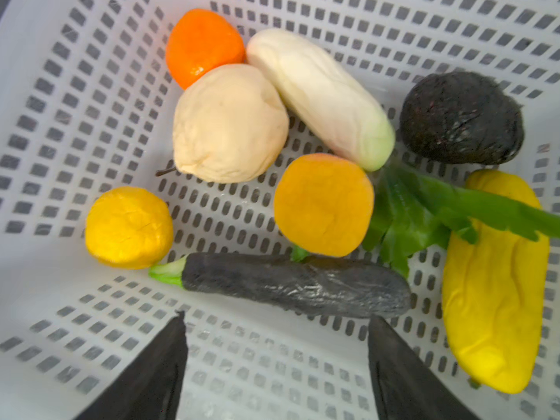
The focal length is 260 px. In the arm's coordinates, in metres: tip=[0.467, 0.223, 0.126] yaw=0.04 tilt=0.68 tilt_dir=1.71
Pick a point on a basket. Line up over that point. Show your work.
Basket: pixel (0, 309)
Where the gripper would land: (282, 293)
Offset right in the image ≈ -0.138 m
Offset up in the image ≈ 0.000 m
Image right, in the arm's axes = (cos(yaw), sin(yaw)) = (cos(0.04), sin(0.04)) = (0.999, 0.040)
Image up, in the arm's axes = (-sin(yaw), cos(yaw)) = (-0.040, 0.999)
Move = offset right × image right + offset up × image up = -0.138 × (0.999, 0.040) + 0.000 × (-0.040, 0.999) = (-0.138, -0.006) m
Goal = tip + move = (0.467, 0.223) + (-0.138, -0.006) = (0.329, 0.217) m
Distance to move = √((-0.138)² + (-0.006)²) = 0.138 m
Lined up already (within 0.02 m)? 0.138 ≥ 0.02, so no
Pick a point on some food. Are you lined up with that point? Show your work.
Food: pixel (229, 123)
Where the gripper would land: (282, 293)
Offset right in the image ≈ -0.027 m
Offset up in the image ≈ 0.092 m
Image right, in the arm's axes = (cos(yaw), sin(yaw)) = (cos(0.04), sin(0.04)) = (0.999, 0.040)
Image up, in the arm's axes = (-sin(yaw), cos(yaw)) = (-0.040, 0.999)
Move = offset right × image right + offset up × image up = -0.027 × (0.999, 0.040) + 0.092 × (-0.040, 0.999) = (-0.031, 0.091) m
Goal = tip + move = (0.467, 0.223) + (-0.031, 0.091) = (0.436, 0.314) m
Distance to move = √((-0.031)² + 0.091²) = 0.096 m
Lined up (within 0.02 m)? 0.096 ≥ 0.02, so no
